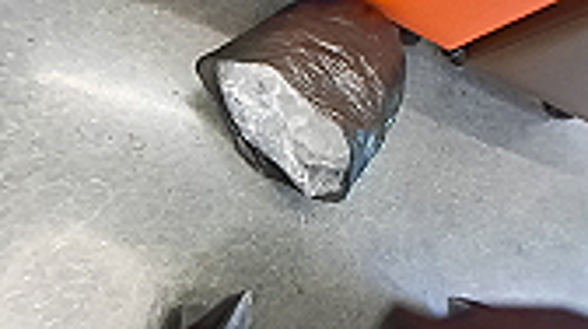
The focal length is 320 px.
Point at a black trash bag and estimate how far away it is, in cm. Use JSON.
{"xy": [302, 78], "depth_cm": 41.9}
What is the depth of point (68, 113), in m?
0.490
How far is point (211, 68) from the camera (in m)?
0.474
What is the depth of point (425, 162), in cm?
78.9
